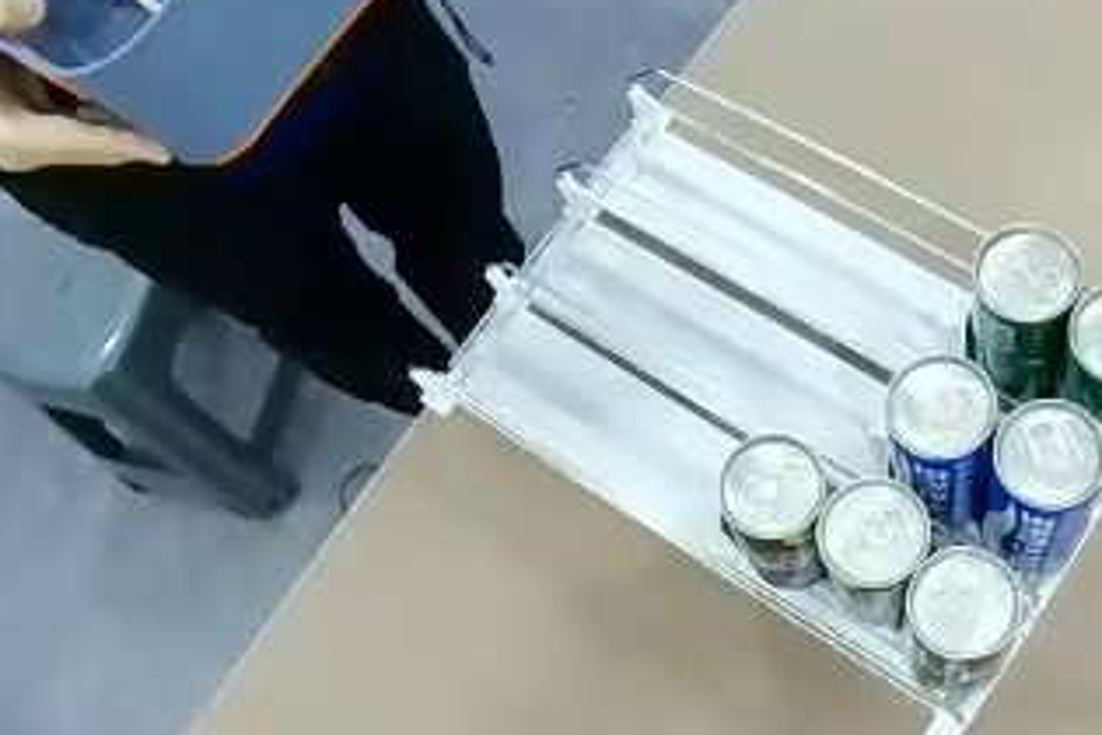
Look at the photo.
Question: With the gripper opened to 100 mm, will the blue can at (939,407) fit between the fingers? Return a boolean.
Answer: True

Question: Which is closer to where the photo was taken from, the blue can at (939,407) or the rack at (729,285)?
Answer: The blue can.

